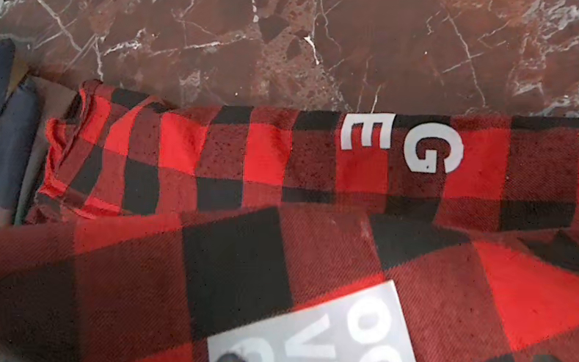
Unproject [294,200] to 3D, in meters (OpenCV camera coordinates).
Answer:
(0.006, 0.010, 0.339)

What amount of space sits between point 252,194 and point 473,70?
17.1cm

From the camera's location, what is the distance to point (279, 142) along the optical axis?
35.1 centimetres

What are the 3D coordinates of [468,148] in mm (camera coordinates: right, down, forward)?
(104, -17, 275)

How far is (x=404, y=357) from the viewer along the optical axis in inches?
6.90

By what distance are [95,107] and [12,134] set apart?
94 mm

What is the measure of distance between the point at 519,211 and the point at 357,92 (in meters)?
0.139

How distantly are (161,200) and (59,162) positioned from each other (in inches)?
5.85

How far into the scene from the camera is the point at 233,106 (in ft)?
1.280

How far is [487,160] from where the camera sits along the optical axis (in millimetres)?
267

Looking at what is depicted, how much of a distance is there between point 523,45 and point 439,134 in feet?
0.242

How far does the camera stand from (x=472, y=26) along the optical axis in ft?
0.974

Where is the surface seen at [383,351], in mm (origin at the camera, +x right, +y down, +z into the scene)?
(34, 53, 177)

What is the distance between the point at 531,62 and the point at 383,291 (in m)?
0.175

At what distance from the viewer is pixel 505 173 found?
0.851 ft

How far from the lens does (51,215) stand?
48.7 centimetres

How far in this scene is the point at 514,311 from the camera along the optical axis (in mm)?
167

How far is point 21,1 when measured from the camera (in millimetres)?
662
